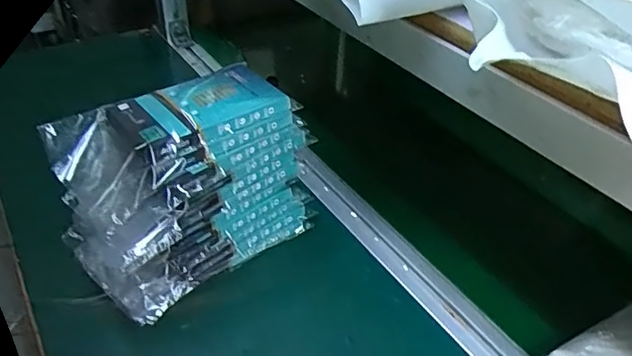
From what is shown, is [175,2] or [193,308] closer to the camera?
[193,308]

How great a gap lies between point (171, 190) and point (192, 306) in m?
0.139

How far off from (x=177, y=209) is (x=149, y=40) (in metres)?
0.538

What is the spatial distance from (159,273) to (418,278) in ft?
0.789

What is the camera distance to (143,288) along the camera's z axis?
431 mm

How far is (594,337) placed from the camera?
42.5 cm

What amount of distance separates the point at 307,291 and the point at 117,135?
0.221 meters

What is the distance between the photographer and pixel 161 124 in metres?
0.426

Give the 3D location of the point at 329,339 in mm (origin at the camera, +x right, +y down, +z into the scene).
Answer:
(12, 147, 491)

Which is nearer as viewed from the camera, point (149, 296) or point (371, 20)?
point (371, 20)

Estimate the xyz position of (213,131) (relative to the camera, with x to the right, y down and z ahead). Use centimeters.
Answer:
(-8.3, -3.8, 43.4)

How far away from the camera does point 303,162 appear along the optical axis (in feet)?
1.681

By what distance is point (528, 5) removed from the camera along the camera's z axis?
361mm

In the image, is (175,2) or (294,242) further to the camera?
(175,2)

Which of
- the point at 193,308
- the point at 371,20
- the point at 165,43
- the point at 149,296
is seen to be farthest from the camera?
the point at 165,43

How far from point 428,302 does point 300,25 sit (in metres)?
0.753

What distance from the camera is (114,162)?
0.417 meters

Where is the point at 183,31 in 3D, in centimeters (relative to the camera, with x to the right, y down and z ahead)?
(-21.2, -23.5, 85.7)

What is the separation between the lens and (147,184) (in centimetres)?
41.1

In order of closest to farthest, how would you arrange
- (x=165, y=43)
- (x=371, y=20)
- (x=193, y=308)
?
(x=371, y=20) → (x=193, y=308) → (x=165, y=43)

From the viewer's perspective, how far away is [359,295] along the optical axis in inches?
19.78

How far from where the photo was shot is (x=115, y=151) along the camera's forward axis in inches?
16.57

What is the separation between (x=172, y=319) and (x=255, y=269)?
87mm
